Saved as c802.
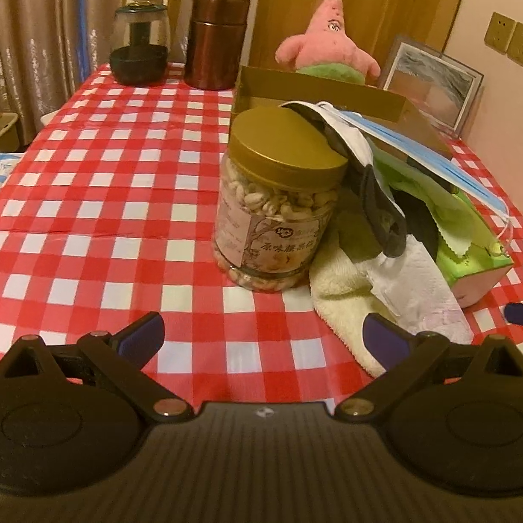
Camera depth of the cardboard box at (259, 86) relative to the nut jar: farther.
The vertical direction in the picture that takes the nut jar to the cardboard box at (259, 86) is up.
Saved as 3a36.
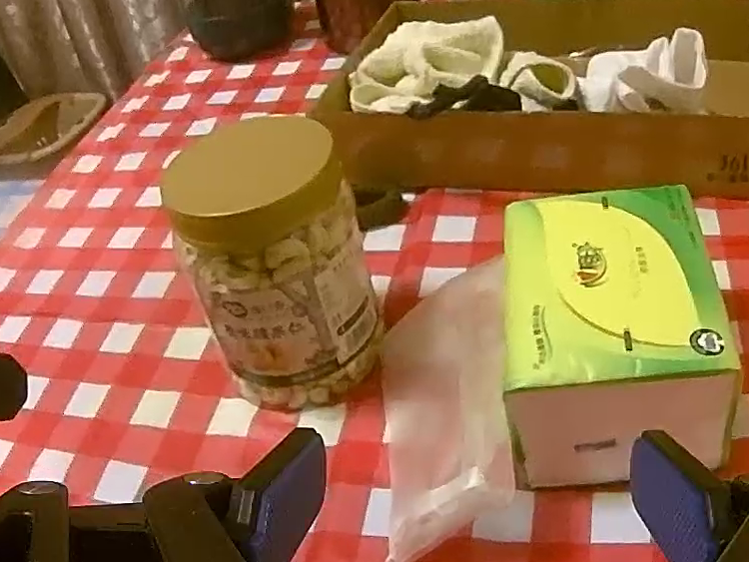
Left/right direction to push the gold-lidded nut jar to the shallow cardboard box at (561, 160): right.
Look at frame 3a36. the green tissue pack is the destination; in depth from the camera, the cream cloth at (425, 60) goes closer
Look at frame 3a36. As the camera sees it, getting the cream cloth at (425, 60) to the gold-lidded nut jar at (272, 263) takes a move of 60 mm to the left, 149 mm down and 182 mm back.
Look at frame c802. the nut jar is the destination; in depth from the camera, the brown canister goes closer
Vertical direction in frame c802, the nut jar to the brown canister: up.
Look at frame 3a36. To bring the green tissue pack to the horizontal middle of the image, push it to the left.
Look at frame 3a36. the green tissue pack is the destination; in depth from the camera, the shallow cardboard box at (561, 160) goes closer
